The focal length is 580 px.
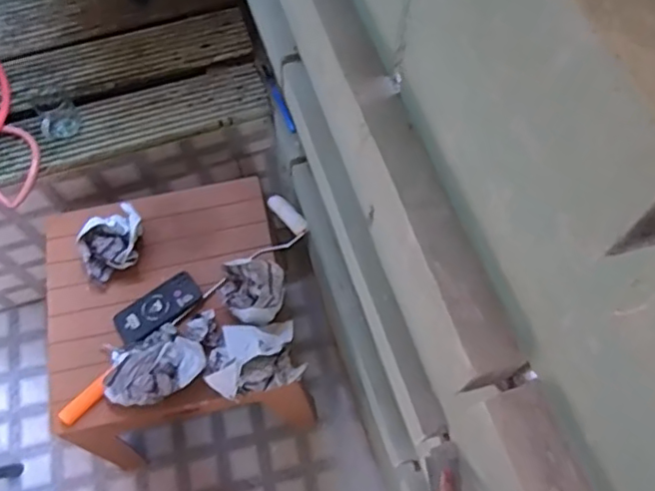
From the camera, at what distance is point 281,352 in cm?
105.5

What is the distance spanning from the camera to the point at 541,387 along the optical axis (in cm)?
43.7

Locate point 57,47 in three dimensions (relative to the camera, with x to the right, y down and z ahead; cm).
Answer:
(-62.2, -45.7, 134.3)

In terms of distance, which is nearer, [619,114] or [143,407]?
[619,114]

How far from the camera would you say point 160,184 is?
1.379 m

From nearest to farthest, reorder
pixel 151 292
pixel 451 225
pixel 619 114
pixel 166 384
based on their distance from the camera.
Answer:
pixel 619 114, pixel 451 225, pixel 166 384, pixel 151 292

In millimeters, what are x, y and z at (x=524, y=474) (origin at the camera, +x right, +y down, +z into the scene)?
(138, 160, 407)

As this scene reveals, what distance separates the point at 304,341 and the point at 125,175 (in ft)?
2.143

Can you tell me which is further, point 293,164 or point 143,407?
point 293,164

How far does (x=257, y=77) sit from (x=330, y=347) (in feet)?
2.428

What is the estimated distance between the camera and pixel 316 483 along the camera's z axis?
1.433 meters

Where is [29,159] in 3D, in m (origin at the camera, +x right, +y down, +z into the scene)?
(-0.619, -0.180, 1.211)

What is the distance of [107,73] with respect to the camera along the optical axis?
132.2 cm

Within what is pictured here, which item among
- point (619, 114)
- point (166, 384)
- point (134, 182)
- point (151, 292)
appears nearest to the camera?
point (619, 114)

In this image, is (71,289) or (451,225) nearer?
(451,225)

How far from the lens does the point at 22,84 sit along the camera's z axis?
4.240ft

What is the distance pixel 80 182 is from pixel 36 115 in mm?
162

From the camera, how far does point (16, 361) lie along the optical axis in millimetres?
1603

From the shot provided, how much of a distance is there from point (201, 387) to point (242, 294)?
0.182 m

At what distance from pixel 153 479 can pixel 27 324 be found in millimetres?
581

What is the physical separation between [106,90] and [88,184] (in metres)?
0.214

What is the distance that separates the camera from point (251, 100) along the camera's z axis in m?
1.275

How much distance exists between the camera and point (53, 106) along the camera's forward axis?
124.2 cm
